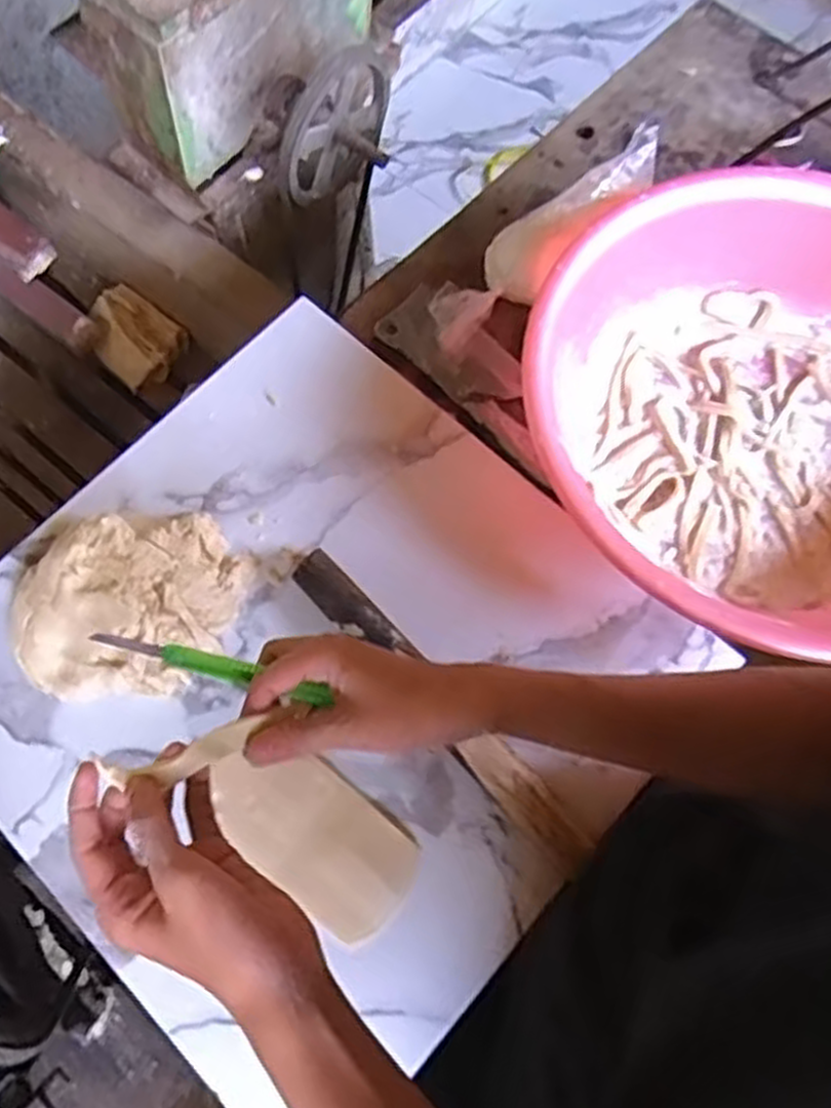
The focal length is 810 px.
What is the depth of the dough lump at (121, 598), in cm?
65.6
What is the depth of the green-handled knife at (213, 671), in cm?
50.0
